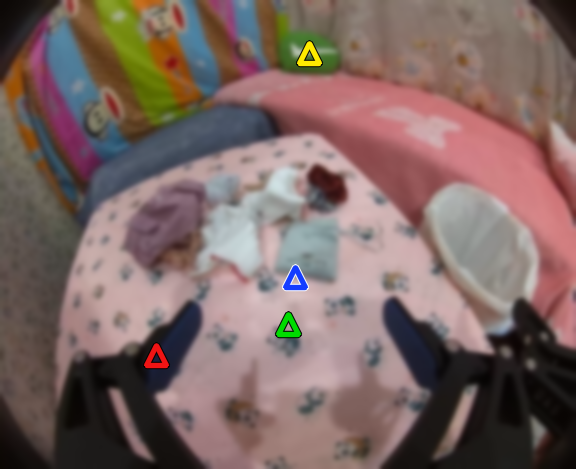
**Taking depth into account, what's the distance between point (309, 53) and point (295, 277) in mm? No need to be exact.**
Roughly 1227 mm

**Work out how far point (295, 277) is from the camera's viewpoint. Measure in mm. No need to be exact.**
Roughly 265 mm

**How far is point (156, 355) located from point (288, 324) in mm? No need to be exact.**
Roughly 177 mm

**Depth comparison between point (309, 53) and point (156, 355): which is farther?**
Point (309, 53)

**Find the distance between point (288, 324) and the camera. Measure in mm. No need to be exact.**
Roughly 227 mm

